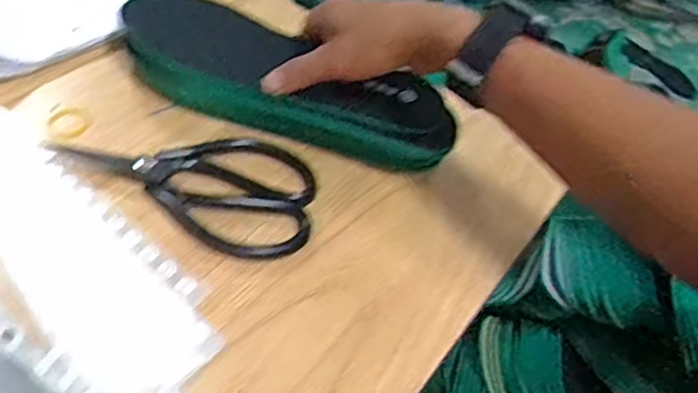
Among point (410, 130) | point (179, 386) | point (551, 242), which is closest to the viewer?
point (179, 386)

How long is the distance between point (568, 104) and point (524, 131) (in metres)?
0.030

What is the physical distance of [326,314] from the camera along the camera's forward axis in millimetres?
418

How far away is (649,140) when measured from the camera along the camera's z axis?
385mm

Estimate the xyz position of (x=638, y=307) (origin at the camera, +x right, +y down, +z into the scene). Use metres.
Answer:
(0.315, 0.119, 0.818)

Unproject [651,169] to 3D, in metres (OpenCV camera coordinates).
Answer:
(0.157, -0.016, 0.383)

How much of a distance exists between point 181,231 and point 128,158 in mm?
72

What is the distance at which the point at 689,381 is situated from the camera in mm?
836

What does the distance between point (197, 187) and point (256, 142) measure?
0.061 m

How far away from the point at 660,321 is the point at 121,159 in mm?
635

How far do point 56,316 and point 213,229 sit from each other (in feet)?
0.364

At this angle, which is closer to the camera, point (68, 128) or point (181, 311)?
point (181, 311)

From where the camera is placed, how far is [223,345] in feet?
1.268

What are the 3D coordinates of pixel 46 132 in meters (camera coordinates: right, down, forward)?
(-0.217, -0.045, 0.451)

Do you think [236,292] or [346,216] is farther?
[346,216]

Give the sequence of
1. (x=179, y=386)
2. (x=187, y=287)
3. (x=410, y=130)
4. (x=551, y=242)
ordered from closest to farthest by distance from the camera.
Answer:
(x=179, y=386), (x=187, y=287), (x=410, y=130), (x=551, y=242)

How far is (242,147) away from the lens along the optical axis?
47.5 cm

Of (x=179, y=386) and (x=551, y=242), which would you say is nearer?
(x=179, y=386)

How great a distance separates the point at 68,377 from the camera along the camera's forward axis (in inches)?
13.73

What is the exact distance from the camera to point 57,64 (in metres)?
0.490

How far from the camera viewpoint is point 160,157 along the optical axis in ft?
1.497

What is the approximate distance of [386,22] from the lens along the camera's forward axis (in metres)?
0.428

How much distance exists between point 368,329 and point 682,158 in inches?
7.48
